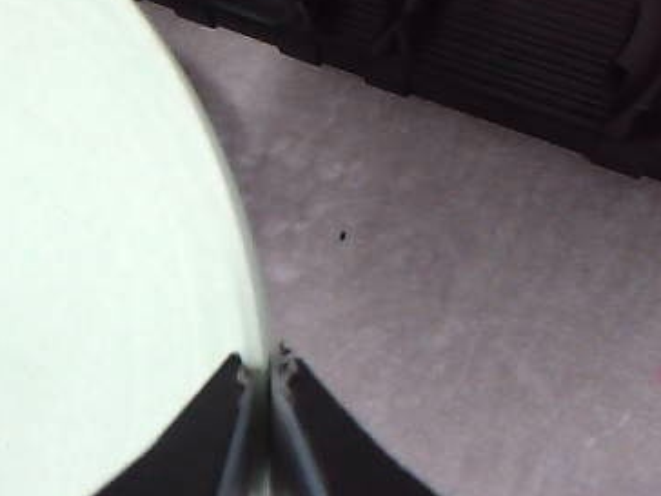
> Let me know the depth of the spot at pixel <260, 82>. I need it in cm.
Its depth is about 43.6 cm.
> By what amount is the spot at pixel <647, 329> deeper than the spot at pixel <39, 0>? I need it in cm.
23.8 cm farther.
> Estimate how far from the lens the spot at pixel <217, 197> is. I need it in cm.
Approximately 13.7 cm.
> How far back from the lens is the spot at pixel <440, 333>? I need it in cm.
About 40.0 cm from the camera.
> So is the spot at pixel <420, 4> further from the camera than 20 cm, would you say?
Yes
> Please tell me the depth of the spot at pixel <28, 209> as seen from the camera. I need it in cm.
Estimated at 16.2 cm.
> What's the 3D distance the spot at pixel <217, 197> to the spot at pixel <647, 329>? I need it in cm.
approx 29.7 cm
